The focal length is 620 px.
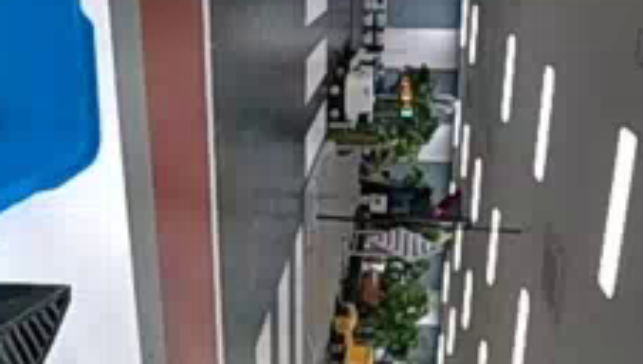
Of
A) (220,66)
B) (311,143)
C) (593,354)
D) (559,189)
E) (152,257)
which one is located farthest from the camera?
(311,143)

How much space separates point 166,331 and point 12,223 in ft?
9.279

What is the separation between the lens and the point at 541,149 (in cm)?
672.3

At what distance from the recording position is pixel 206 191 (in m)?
3.732

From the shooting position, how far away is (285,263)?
651.6cm

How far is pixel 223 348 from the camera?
4.264 m

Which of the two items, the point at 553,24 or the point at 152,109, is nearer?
the point at 152,109

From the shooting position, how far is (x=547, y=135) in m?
6.603

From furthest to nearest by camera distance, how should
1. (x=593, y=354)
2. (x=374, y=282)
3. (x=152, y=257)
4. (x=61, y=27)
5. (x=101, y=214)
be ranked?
(x=374, y=282) → (x=593, y=354) → (x=152, y=257) → (x=101, y=214) → (x=61, y=27)

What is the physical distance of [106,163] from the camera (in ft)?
2.272

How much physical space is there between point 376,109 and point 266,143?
16.535ft

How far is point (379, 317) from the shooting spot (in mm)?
11368

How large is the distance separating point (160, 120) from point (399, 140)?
23.248ft

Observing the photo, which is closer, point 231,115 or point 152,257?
point 152,257

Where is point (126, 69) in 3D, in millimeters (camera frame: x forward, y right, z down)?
(2409, -783, -451)

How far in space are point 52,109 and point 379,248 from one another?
11.150 m

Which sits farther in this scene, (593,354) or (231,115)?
(593,354)

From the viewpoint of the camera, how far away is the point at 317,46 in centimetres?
797.4

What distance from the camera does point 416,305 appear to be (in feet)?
38.196

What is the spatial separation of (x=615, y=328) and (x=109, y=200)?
15.610 ft

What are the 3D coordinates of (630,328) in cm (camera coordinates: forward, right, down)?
(441.9, 210.8, 99.4)

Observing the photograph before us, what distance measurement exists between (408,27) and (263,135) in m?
6.992

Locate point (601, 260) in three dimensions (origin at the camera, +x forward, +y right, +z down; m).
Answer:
(4.966, 2.176, 0.599)
